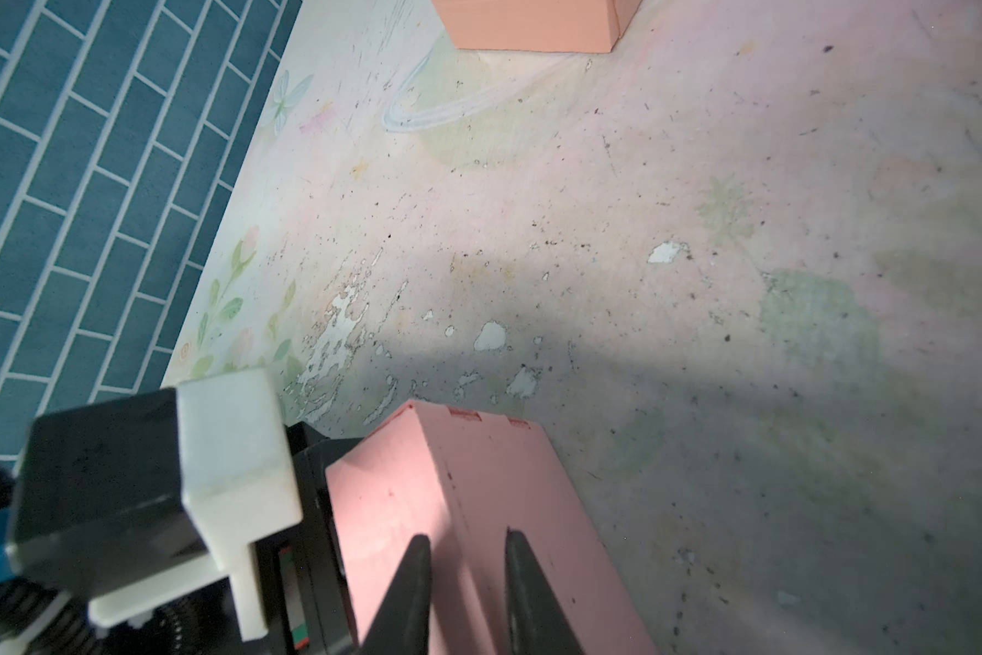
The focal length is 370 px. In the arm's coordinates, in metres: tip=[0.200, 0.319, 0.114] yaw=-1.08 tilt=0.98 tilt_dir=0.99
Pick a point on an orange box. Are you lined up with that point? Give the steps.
Orange box: at (548, 23)
Where the gripper would land if lowered straight down: (476, 549)
Gap right in the image ≈ 0.016 m
Gap up in the image ≈ 0.277 m
Image right, in the arm's axes = (cos(yaw), sin(yaw)) = (cos(-1.08), sin(-1.08)) = (0.471, -0.882)
Image up, in the arm's axes = (-sin(yaw), cos(yaw)) = (0.882, 0.471)
Move = gap right * image right + gap up * image up = 0.016 * (0.471, -0.882) + 0.277 * (0.882, 0.471) = (0.252, 0.116) m
Goal = tip + move = (0.200, 0.319) + (0.252, 0.116) = (0.452, 0.435) m
Length of the move = sqrt(0.252^2 + 0.116^2) = 0.277 m
Lined up (within 0.02 m)? 0.277 >= 0.02, so no
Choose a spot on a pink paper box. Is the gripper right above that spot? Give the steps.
Pink paper box: at (456, 474)
Where the gripper would land if lowered straight down: (476, 549)
Gap right in the image ≈ -0.005 m
Gap up in the image ≈ 0.018 m
Image right, in the arm's axes = (cos(yaw), sin(yaw)) = (cos(-1.08), sin(-1.08)) = (0.471, -0.882)
Image up, in the arm's axes = (-sin(yaw), cos(yaw)) = (0.882, 0.471)
Move = gap right * image right + gap up * image up = -0.005 * (0.471, -0.882) + 0.018 * (0.882, 0.471) = (0.014, 0.013) m
Goal = tip + move = (0.200, 0.319) + (0.014, 0.013) = (0.214, 0.332) m
Length of the move = sqrt(0.014^2 + 0.013^2) = 0.019 m
Lined up (within 0.02 m)? 0.019 < 0.02, so yes
